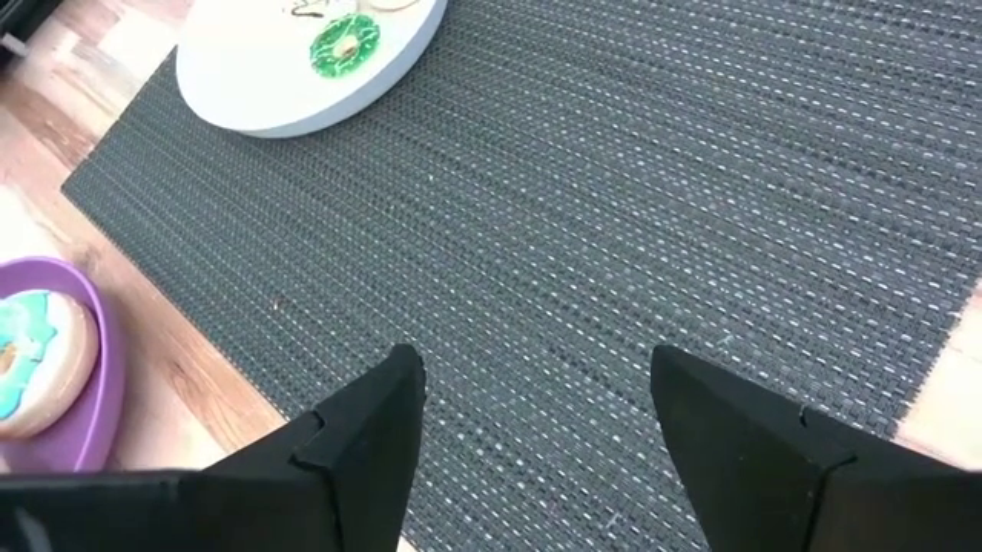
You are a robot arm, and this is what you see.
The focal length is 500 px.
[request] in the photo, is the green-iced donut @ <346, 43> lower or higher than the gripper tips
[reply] higher
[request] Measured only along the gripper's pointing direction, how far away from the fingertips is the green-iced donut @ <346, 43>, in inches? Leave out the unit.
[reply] 9
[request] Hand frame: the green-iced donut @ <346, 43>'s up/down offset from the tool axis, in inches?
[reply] up by 3
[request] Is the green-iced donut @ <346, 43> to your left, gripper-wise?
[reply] yes
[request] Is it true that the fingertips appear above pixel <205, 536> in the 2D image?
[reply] yes
